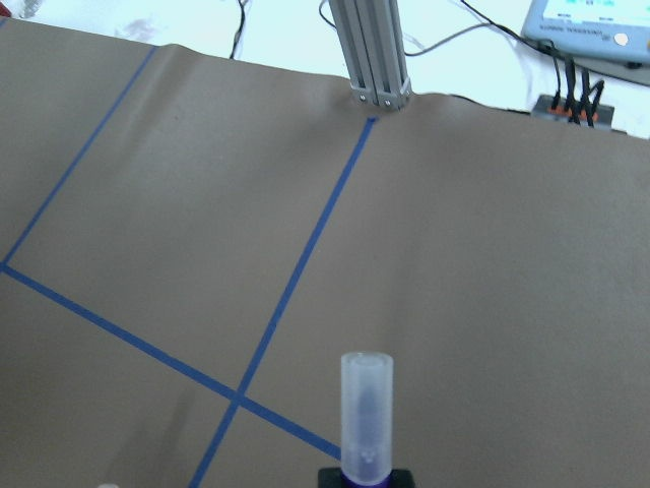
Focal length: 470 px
Input: If I'm looking through this camera, how far away is point [226, 194], in cm?
Output: 58.2
Input: Depth to point [236, 364], please. (in cm)
Output: 48.5
Input: In this photo, does point [314, 174] lie less than 100 cm from the point the shot was taken from? Return a boolean.
Output: True
Input: What distance is there between point [232, 272] and point [610, 92], in cm?
Output: 53.9
